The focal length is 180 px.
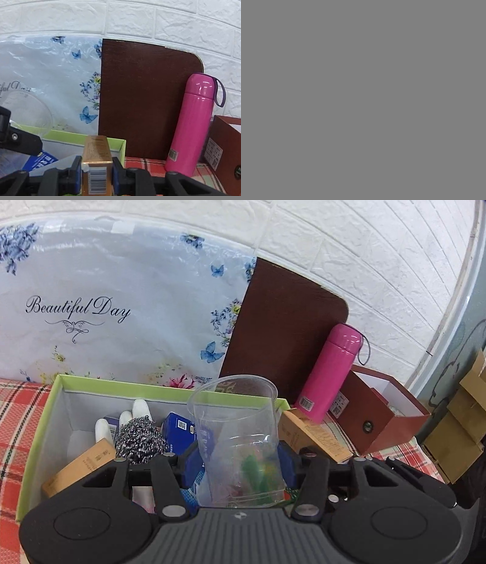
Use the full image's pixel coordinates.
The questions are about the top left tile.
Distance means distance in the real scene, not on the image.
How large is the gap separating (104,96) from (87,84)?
1.67 inches

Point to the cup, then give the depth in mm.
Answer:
[27,115], 380 mm

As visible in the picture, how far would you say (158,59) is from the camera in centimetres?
35.2

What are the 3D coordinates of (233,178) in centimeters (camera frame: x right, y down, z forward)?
(21.2, 13.6, 25.8)

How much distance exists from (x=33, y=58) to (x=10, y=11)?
0.506ft

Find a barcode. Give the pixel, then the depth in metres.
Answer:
(97, 180), 0.113 metres

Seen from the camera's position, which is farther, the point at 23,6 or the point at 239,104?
the point at 239,104

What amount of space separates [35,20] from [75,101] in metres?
0.215

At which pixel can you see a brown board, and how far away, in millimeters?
(144, 95), 366 millimeters

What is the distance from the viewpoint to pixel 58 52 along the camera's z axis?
1.151 ft

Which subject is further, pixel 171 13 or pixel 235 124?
pixel 235 124

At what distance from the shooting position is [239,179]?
24.0 centimetres

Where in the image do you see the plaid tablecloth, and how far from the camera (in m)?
(144, 163), 0.357 m

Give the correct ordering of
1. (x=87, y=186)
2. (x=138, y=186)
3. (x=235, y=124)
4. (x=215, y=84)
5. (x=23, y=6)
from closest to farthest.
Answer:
(x=138, y=186), (x=87, y=186), (x=215, y=84), (x=23, y=6), (x=235, y=124)

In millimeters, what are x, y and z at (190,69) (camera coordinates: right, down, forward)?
(146, -60, 354)

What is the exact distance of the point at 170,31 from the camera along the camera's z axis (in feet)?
1.179

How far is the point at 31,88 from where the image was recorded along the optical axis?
367 mm

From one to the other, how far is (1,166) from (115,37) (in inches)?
12.43

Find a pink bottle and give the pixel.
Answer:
(192, 124)

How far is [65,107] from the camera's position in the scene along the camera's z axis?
375mm

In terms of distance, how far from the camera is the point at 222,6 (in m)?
0.340

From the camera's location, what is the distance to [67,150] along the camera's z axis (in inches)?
10.76
